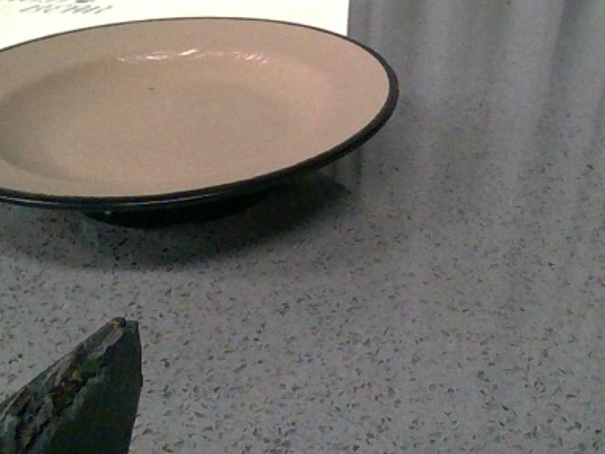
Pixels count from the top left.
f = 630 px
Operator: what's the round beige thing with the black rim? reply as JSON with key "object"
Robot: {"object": "plate"}
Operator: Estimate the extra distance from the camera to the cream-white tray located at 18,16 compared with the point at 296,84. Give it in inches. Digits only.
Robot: 9.1
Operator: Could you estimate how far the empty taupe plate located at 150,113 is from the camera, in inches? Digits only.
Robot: 13.6
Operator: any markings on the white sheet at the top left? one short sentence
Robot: Yes, it has some grey scribble-like marks near its top edge.
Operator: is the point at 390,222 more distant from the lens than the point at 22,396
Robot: yes
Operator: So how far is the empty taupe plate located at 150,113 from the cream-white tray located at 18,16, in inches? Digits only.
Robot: 12.7
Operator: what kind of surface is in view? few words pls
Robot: grey speckled countertop
